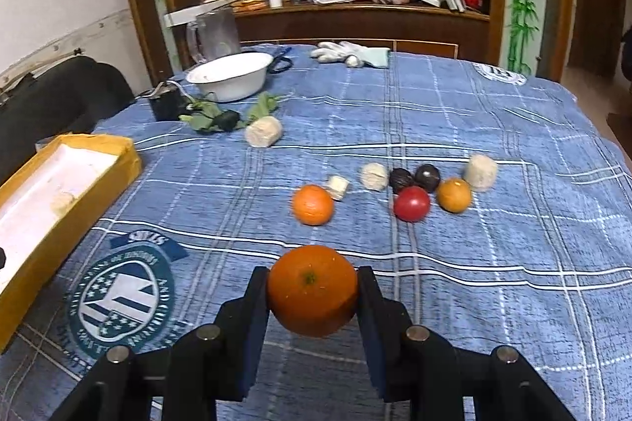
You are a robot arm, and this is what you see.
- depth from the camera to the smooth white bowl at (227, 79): 17 in
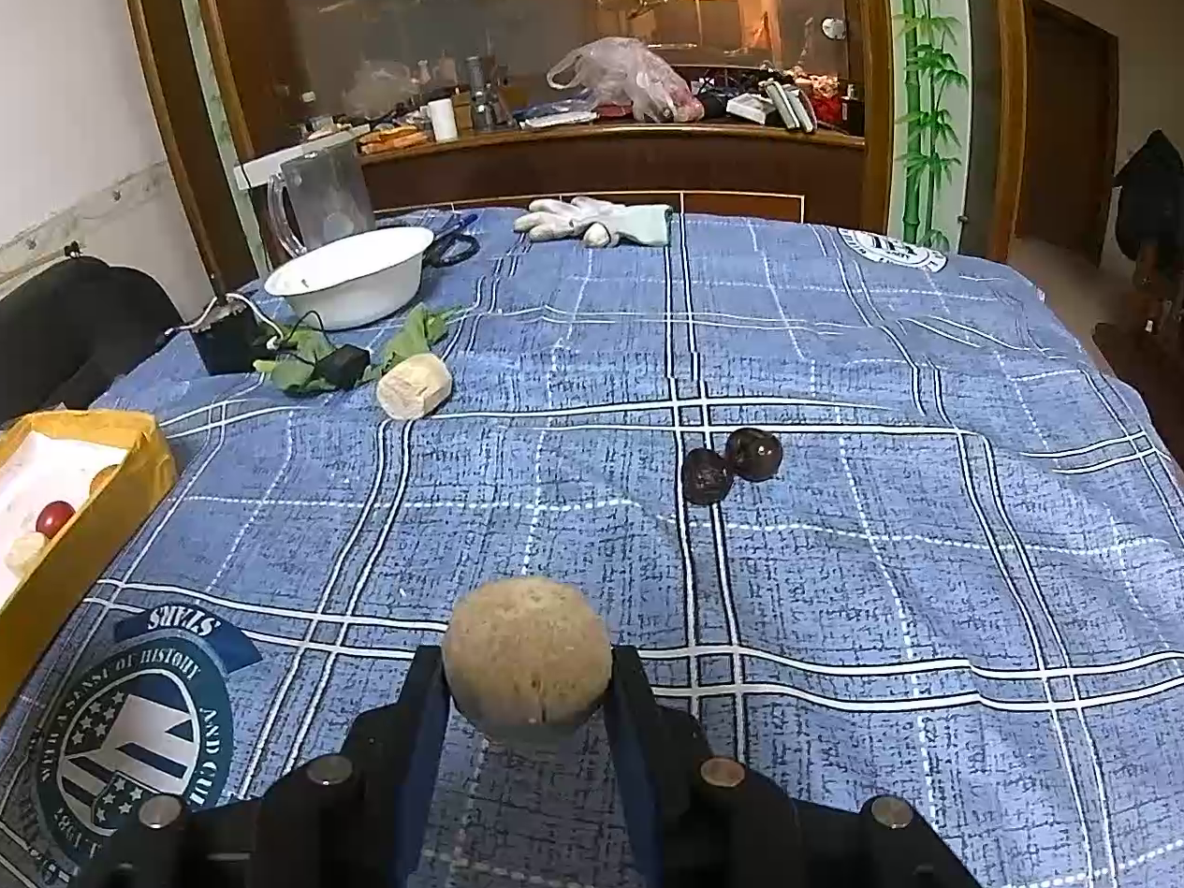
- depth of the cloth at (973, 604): 7 in
